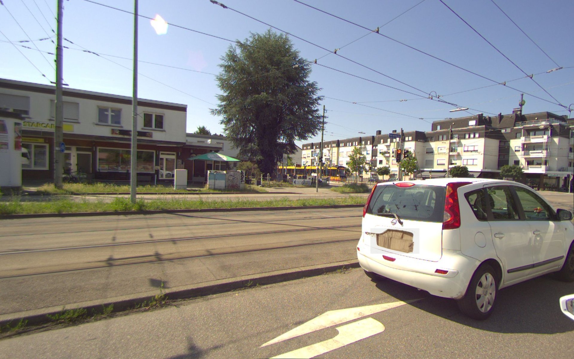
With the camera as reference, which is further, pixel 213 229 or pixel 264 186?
pixel 264 186

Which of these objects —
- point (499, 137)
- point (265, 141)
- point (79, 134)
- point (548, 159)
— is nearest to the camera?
point (79, 134)

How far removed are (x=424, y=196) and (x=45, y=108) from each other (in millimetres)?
27196

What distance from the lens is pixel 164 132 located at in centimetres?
2586

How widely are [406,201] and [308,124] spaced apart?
33.9 metres

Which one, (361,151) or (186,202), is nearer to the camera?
(186,202)

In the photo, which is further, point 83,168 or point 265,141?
point 265,141

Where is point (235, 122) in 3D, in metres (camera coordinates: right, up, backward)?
(-6.86, 7.20, -37.40)

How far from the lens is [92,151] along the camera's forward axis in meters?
24.9

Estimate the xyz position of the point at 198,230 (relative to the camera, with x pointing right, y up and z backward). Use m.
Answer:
(-2.23, -1.14, -7.22)

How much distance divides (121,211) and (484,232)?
9.52 m

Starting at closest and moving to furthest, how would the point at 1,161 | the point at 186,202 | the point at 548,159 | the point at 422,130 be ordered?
the point at 186,202
the point at 1,161
the point at 548,159
the point at 422,130

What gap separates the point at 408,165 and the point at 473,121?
18124 mm

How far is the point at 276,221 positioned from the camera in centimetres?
888

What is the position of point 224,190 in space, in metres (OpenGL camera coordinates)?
(-4.81, -0.63, -21.72)

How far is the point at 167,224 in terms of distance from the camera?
25.8 ft

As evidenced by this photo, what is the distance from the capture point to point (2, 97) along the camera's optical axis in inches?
807

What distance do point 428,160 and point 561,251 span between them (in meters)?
74.1

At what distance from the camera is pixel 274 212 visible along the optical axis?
10864mm

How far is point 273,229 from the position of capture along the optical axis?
7570mm

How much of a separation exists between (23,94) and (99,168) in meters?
7.00

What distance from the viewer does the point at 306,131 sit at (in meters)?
38.6

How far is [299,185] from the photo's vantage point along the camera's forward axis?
29979 millimetres
